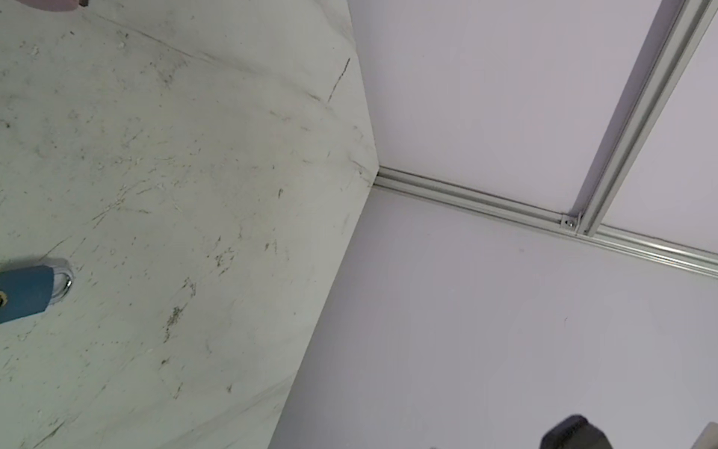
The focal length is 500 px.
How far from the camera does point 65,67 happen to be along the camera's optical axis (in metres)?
0.309

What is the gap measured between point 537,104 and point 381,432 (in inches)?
20.10

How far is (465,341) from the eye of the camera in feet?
2.683

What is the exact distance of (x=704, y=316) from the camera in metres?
0.758

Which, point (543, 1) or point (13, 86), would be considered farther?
point (543, 1)

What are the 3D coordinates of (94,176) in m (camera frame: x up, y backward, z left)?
(0.028, -0.348, 0.153)

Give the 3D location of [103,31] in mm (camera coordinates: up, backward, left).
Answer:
(104, -325, 140)

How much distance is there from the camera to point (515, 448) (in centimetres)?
74.2

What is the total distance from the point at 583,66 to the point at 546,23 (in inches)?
2.91

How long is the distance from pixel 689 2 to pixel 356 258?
0.634 metres

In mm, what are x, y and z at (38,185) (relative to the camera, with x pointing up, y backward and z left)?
(21, -316, 166)

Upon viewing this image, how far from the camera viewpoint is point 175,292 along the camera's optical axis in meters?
0.455

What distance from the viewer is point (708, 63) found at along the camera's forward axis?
47.8 centimetres

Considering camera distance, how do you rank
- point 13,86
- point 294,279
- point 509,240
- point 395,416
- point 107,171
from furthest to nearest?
point 509,240 > point 395,416 > point 294,279 > point 107,171 > point 13,86

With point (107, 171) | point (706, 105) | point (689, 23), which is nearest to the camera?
point (107, 171)

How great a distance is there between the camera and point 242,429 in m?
0.651

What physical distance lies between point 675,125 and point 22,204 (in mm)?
637

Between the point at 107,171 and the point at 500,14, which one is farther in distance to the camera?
the point at 500,14

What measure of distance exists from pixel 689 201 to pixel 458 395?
45.6 centimetres

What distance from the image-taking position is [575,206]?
0.824 m

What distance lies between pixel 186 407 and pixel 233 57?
0.300m

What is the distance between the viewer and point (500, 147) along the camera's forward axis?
2.525 ft
